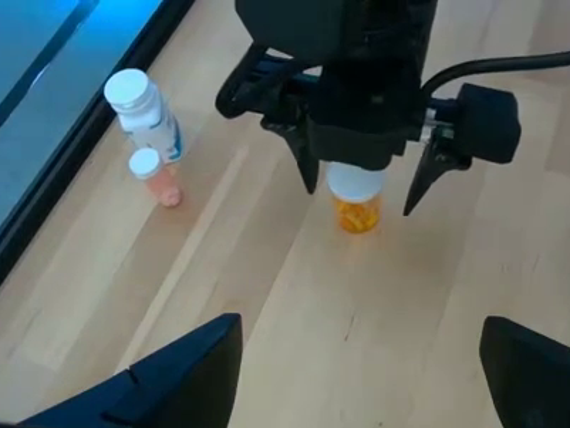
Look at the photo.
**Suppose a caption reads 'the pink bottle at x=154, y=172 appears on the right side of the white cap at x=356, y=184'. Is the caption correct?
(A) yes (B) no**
(B)

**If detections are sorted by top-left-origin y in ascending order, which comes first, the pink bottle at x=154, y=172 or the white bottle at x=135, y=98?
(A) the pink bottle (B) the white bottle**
(B)

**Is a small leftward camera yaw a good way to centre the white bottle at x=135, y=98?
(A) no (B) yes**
(B)

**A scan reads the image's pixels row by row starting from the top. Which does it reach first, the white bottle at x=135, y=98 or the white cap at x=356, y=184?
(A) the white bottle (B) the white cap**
(A)

